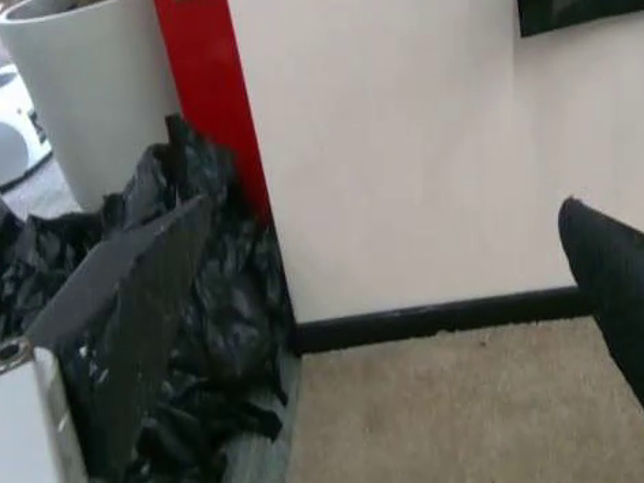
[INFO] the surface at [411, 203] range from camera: 0.71 m
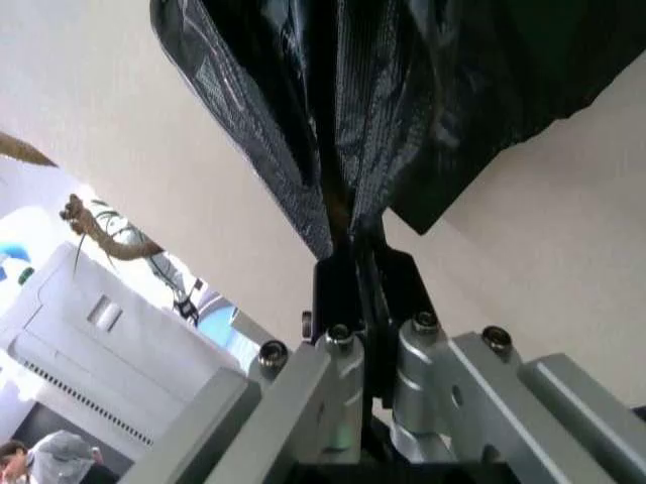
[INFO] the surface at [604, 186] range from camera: 0.28 m
